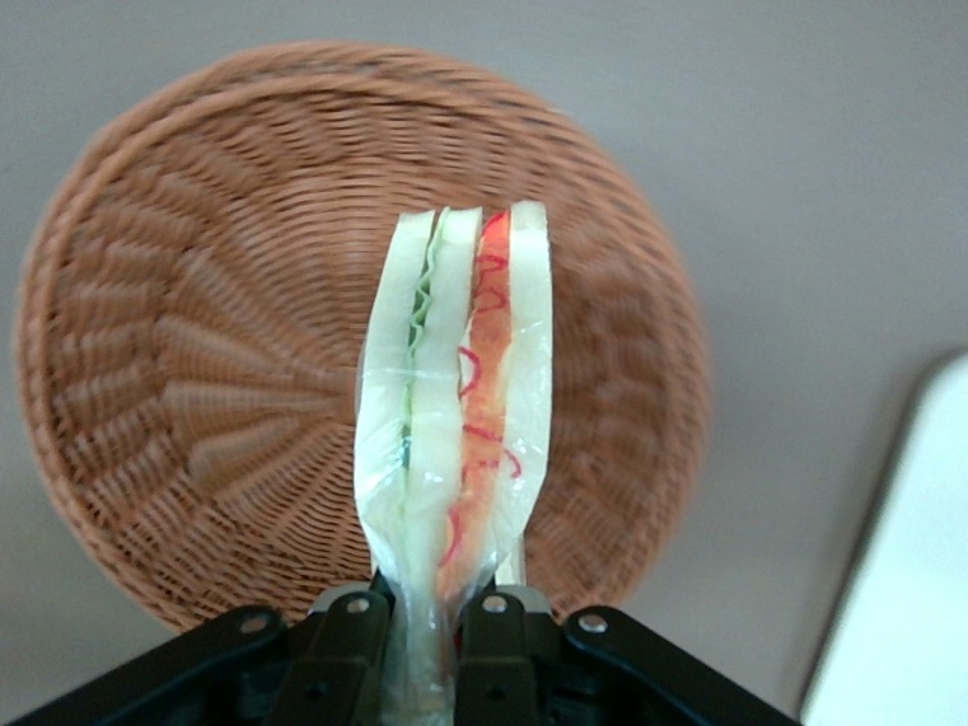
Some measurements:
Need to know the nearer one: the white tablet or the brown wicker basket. brown wicker basket
